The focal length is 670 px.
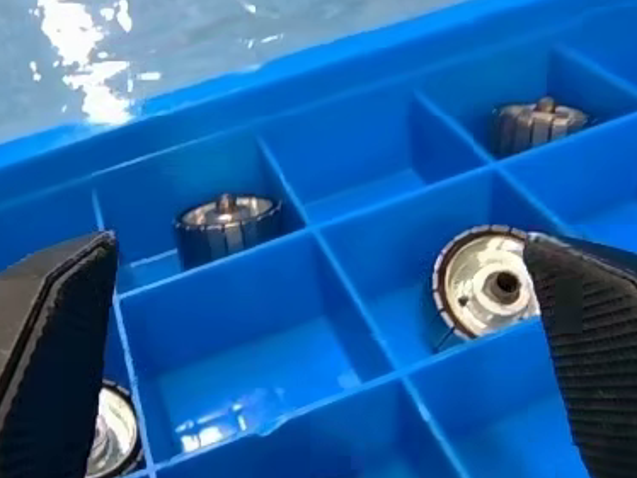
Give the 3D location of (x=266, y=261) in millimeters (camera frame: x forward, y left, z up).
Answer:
(179, 14, -6)

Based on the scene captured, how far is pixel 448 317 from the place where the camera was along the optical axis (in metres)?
0.165

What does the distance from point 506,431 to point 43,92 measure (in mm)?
280

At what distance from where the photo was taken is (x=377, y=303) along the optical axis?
199 millimetres

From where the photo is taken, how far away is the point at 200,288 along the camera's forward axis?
0.176 metres

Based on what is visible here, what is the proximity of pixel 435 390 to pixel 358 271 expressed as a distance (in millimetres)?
49

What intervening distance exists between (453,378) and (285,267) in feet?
0.177

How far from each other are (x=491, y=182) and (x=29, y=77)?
10.68 inches

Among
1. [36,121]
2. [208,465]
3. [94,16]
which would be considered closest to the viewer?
[208,465]

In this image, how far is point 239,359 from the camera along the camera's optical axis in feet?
0.621

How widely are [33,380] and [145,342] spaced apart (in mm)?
113

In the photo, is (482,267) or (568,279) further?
(482,267)

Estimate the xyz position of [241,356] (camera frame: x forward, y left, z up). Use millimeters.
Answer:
(190, 22, -33)

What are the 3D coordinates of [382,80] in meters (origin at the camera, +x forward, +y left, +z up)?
(0.220, -0.020, 0.052)

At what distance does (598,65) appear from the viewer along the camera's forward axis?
0.816ft

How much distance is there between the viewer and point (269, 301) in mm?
186

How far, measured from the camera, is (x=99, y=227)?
197 millimetres

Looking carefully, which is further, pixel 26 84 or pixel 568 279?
pixel 26 84

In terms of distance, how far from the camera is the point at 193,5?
0.400 metres

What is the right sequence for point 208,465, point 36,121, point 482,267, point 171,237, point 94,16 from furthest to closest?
point 94,16 → point 36,121 → point 171,237 → point 482,267 → point 208,465

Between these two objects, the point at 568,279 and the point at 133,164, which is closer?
the point at 568,279

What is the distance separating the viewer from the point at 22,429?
0.064 metres
